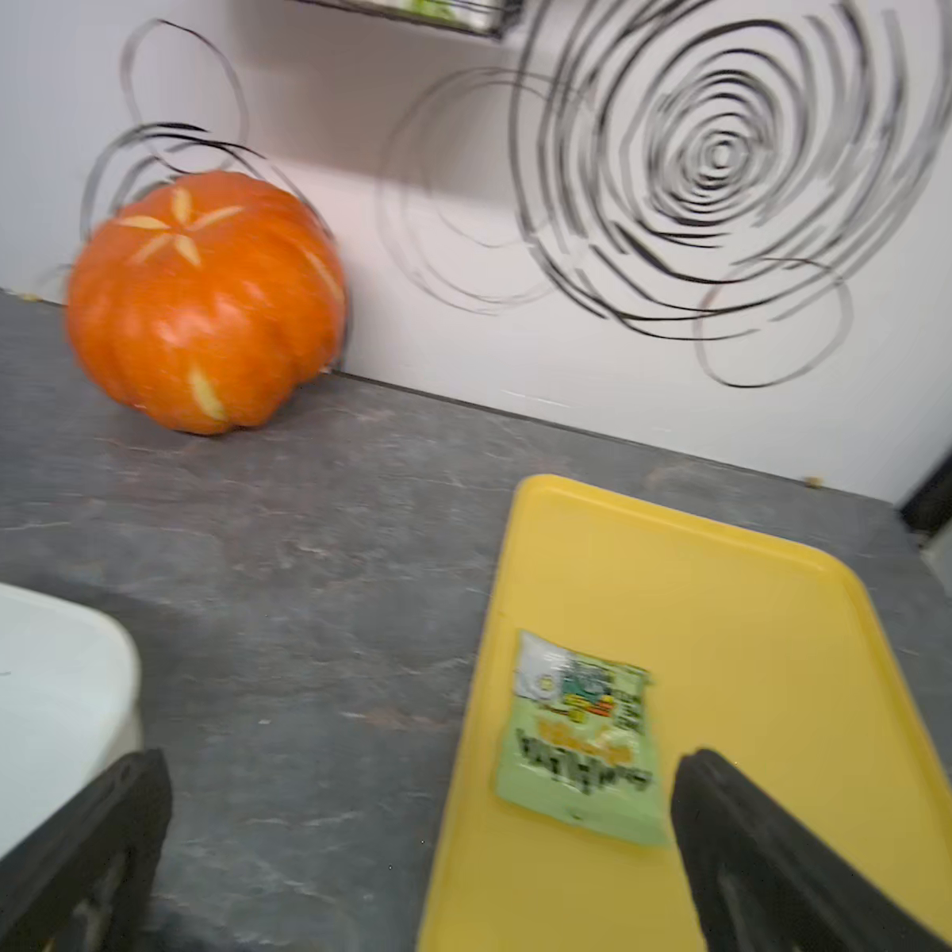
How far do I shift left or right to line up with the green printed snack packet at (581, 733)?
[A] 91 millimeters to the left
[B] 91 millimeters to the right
B
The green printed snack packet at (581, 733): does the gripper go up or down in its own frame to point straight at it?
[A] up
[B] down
B
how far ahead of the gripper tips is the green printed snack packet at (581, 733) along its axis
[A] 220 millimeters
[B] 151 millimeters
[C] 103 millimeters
B
